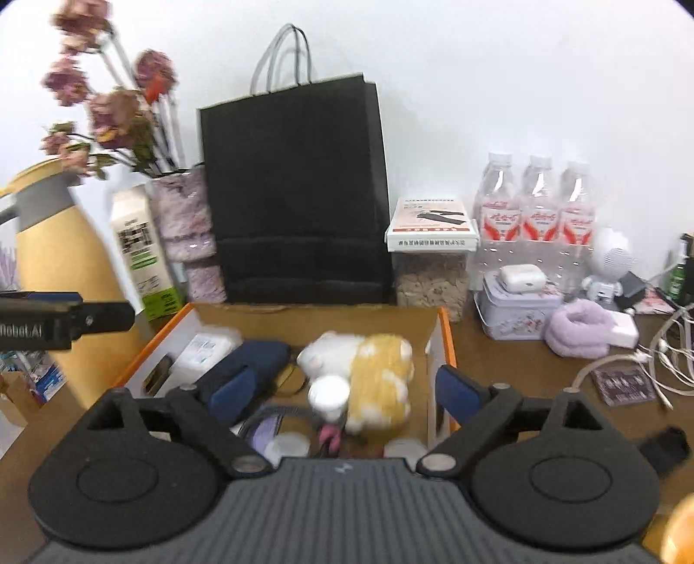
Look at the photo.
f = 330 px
Which is the far one, the bottle at 538,196 or the plush toy at 381,365? The bottle is the farther one.
open gripper how much for the white lid at 328,394? It's about 1.5 in across.
dist the plush toy at 381,365 to the purple cloth at 579,328? I get 9.7 in.
Could you estimate how far the purple cloth at 579,328 is from the camera? It's about 12.3 in away.
